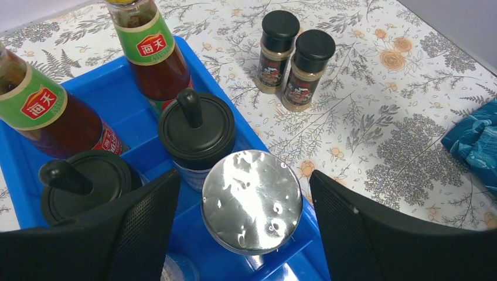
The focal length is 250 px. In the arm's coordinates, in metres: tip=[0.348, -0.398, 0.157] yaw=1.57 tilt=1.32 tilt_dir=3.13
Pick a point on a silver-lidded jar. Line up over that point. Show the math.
Silver-lidded jar: at (252, 199)
Spot straight below the gripper: (246, 174)
Gap right in the image ~ 0.003 m
Gap up in the image ~ -0.017 m
Image right, in the arm's axes = (cos(yaw), sin(yaw)) = (cos(1.57), sin(1.57)) = (0.001, 1.000)
Image up, in the arm's axes = (-sin(yaw), cos(yaw)) = (-1.000, 0.001)
Move = gap right * image right + gap up * image up = 0.003 * (0.001, 1.000) + (-0.017) * (-1.000, 0.001) = (0.017, 0.003) m
New position = tip + move = (0.348, -0.398) + (0.017, 0.003) = (0.365, -0.395) m
Distance to move = sqrt(0.017**2 + 0.003**2) = 0.017 m
Lined up before the move (within 0.02 m)? 0.017 < 0.02, so yes
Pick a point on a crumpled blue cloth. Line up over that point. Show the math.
Crumpled blue cloth: at (475, 141)
Spot straight below the gripper: (246, 174)
Gap right in the image ~ 0.291 m
Gap up in the image ~ 0.091 m
Image right, in the arm's axes = (cos(yaw), sin(yaw)) = (cos(1.57), sin(1.57)) = (0.001, 1.000)
Image up, in the arm's axes = (-sin(yaw), cos(yaw)) = (-1.000, 0.001)
Move = gap right * image right + gap up * image up = 0.291 * (0.001, 1.000) + 0.091 * (-1.000, 0.001) = (-0.091, 0.291) m
New position = tip + move = (0.348, -0.398) + (-0.091, 0.291) = (0.257, -0.107) m
Distance to move = sqrt((-0.091)**2 + 0.291**2) = 0.305 m
Lined up before the move (within 0.02 m)? 0.305 >= 0.02, so no
